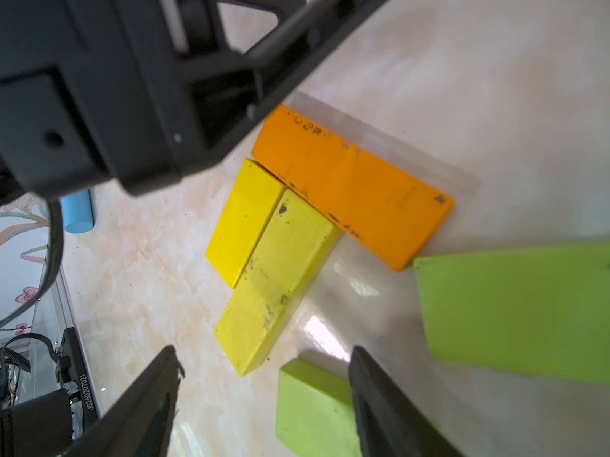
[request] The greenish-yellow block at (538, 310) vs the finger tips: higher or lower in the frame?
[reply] higher
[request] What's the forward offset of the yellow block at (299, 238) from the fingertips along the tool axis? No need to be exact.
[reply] 3cm
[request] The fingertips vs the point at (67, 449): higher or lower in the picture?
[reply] higher
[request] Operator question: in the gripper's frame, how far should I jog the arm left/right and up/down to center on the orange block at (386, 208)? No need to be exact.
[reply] right 4cm and up 5cm
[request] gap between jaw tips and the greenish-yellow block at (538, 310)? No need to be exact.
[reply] 8cm
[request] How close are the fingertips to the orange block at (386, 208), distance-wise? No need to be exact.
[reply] 7cm
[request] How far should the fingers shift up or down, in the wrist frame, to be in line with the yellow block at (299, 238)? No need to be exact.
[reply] up 3cm
